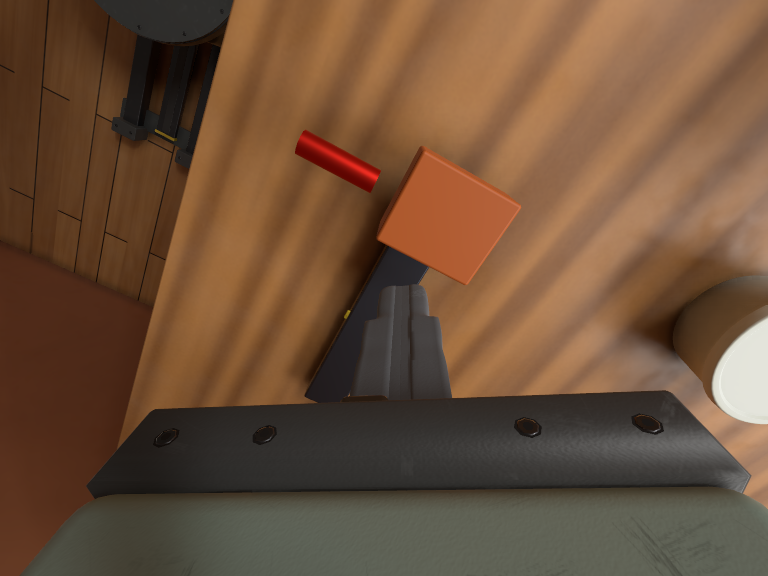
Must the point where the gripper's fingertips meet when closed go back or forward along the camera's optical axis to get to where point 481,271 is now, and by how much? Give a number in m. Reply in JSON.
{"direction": "forward", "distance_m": 0.119}

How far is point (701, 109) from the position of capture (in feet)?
0.743

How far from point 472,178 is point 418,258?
5.2 centimetres

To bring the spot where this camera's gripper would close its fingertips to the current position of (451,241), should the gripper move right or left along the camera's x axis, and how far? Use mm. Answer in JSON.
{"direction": "right", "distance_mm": 29}

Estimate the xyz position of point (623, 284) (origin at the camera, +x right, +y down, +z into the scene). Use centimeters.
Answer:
(18.7, -0.3, 28.0)

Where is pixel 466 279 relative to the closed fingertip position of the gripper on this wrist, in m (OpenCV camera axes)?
(0.040, -0.013, 0.049)

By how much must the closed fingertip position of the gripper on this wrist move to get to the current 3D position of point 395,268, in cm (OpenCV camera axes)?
(-0.1, -2.2, 9.9)

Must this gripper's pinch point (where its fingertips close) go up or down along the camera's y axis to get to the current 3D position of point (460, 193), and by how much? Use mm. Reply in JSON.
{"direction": "up", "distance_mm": 58}

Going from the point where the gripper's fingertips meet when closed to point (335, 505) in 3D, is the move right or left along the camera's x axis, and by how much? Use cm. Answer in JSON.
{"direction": "left", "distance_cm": 1.7}

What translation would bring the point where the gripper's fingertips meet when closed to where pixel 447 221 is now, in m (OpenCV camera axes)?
(0.026, -0.044, 0.035)

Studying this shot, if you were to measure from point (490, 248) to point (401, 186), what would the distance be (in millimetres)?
61

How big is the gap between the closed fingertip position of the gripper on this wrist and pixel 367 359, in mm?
56

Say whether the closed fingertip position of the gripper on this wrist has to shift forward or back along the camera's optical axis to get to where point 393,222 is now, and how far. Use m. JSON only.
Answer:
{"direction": "forward", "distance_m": 0.037}

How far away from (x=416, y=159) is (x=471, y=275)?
0.073 meters

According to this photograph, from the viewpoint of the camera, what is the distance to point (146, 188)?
118.6 centimetres

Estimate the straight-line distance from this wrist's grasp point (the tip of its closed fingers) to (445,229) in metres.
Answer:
0.060

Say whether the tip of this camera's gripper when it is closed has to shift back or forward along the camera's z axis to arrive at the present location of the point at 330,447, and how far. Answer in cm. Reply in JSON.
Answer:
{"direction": "back", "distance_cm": 9.7}

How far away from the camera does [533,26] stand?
0.213 m

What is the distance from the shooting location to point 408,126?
241mm

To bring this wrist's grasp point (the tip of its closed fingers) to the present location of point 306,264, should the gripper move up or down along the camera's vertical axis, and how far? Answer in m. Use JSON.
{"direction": "up", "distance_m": 0.027}
